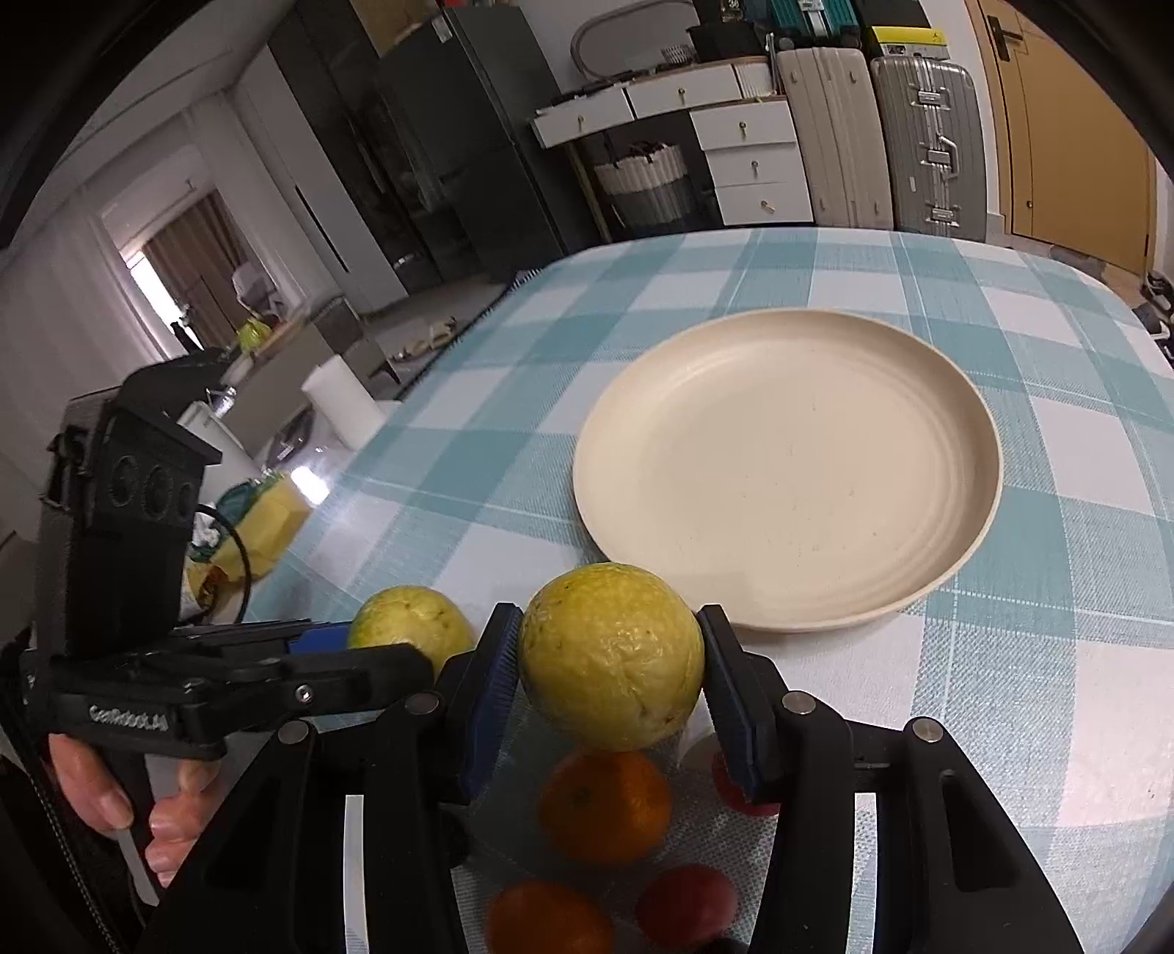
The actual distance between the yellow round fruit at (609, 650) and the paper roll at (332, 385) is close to 0.623 metres.
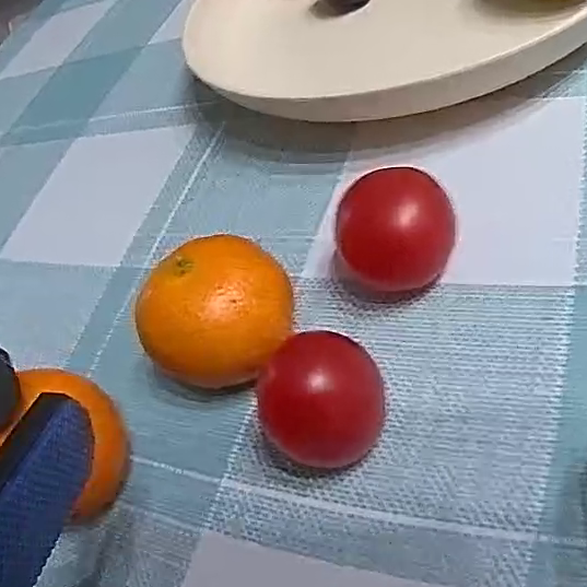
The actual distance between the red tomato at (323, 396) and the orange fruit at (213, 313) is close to 0.040 metres.
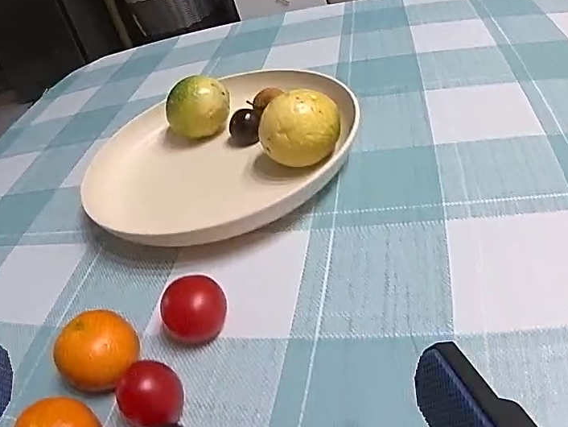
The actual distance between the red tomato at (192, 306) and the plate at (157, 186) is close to 0.150 metres.
